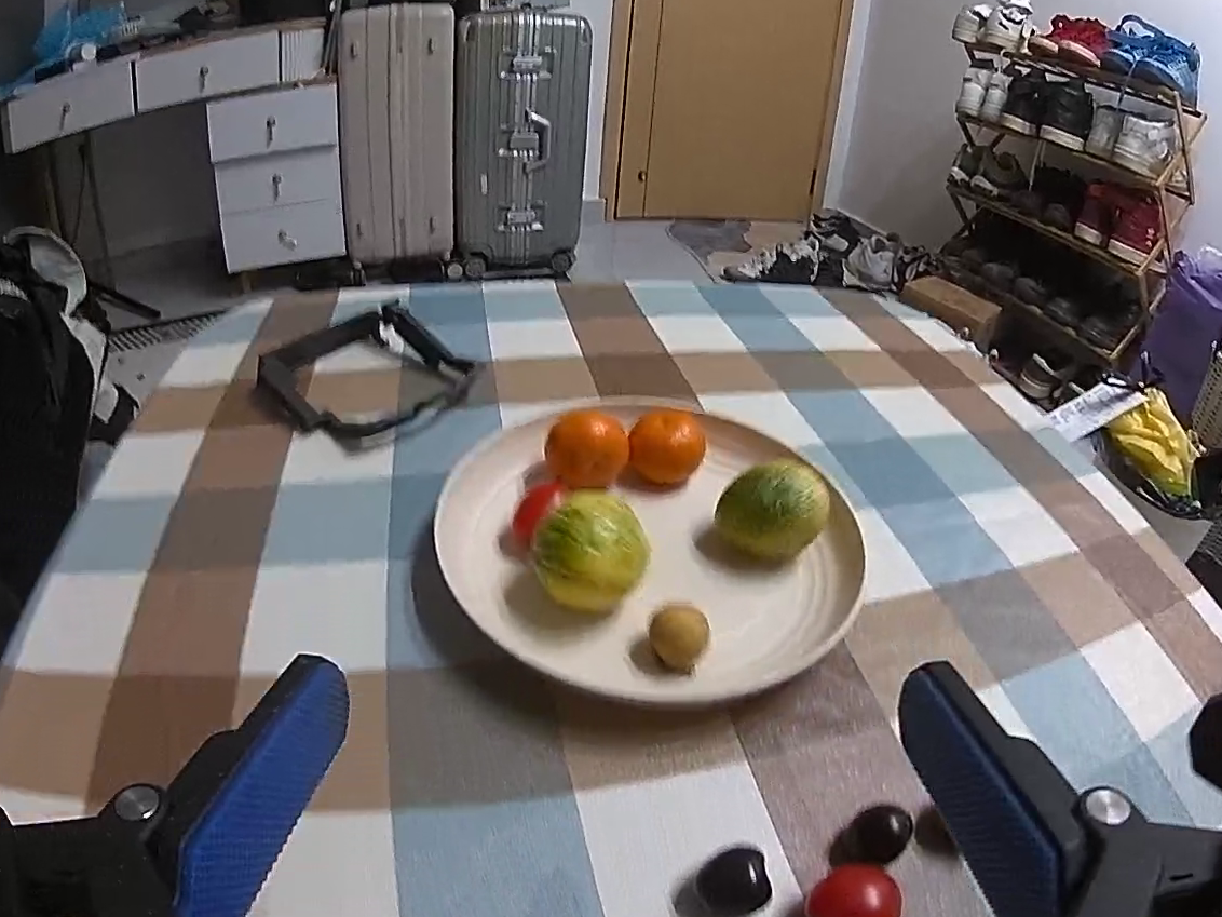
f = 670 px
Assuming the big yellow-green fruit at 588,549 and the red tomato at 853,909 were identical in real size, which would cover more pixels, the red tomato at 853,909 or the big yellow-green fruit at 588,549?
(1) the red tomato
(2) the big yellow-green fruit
1

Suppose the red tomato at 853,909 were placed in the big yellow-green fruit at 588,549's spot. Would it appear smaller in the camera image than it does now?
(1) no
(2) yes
2

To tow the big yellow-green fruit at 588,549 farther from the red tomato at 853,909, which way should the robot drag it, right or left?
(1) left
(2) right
1

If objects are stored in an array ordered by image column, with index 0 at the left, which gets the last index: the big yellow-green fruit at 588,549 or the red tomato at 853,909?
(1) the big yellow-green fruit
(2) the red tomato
2

